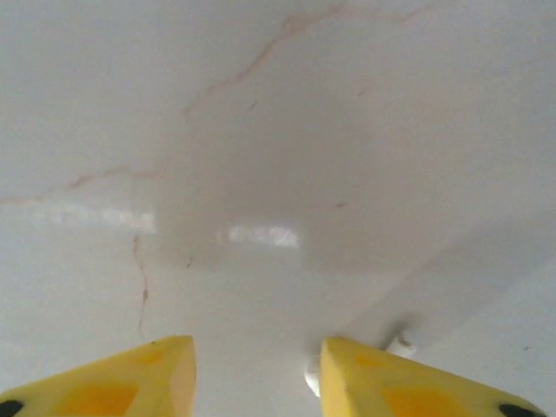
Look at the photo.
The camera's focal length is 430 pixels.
sensor-to-point (x=324, y=46) distance	8.6 cm
point (x=25, y=300) camera range	11.2 cm
point (x=273, y=46) distance from lens	8.6 cm
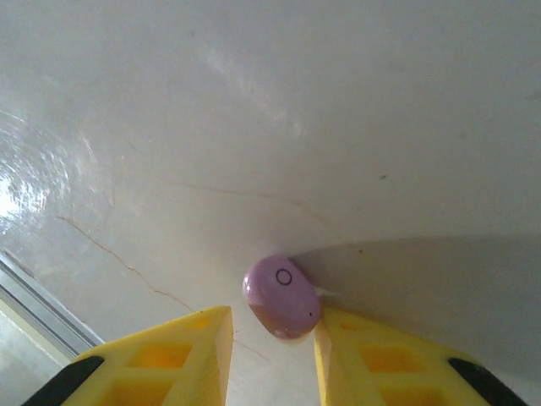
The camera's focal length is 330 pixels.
sensor-to-point (x=258, y=116) distance	7.1 cm
point (x=482, y=45) camera range	5.0 cm
point (x=191, y=319) distance from lens	8.1 cm
